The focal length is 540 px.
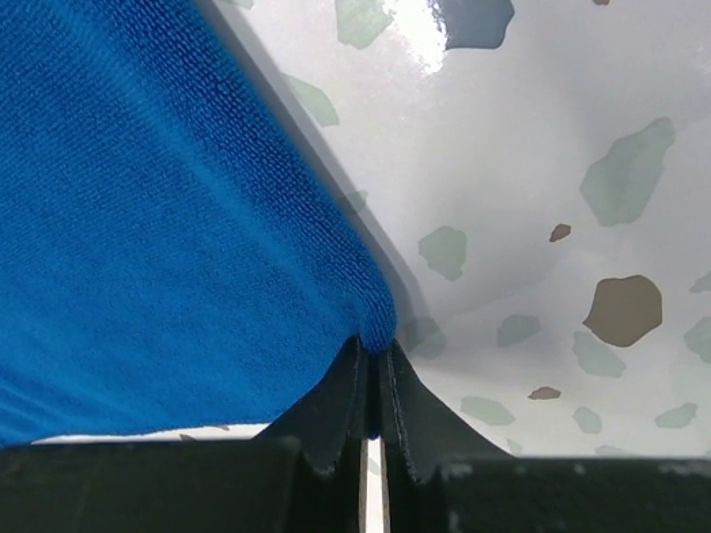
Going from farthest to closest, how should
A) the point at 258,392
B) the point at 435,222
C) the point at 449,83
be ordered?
the point at 258,392 > the point at 435,222 > the point at 449,83

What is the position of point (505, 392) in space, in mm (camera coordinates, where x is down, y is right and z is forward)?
(35, 41, 145)

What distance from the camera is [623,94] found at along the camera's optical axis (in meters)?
0.09

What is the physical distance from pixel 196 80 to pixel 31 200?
73 mm

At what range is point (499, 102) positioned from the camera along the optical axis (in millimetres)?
96

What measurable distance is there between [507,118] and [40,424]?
0.854 ft

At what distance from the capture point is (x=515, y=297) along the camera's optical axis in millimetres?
123

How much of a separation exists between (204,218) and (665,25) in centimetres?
10.4

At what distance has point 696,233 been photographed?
0.322 feet

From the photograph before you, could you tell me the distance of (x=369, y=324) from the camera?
0.13 meters

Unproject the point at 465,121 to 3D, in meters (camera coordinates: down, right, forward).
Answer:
(-0.027, 0.021, 0.100)

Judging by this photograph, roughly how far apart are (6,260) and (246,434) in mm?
100

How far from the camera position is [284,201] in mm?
122

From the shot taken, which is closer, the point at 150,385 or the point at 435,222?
the point at 435,222

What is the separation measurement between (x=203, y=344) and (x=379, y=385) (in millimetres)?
83

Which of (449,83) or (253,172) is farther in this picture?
(253,172)

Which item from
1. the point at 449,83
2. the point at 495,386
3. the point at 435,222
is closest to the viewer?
the point at 449,83

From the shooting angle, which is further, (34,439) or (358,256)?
(34,439)

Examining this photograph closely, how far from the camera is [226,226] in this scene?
13.4 centimetres

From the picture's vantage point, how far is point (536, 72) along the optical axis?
0.09m

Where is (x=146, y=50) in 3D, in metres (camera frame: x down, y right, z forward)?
(-0.043, -0.041, 0.108)

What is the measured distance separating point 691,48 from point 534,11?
2.5cm

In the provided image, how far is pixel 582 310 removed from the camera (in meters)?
0.12
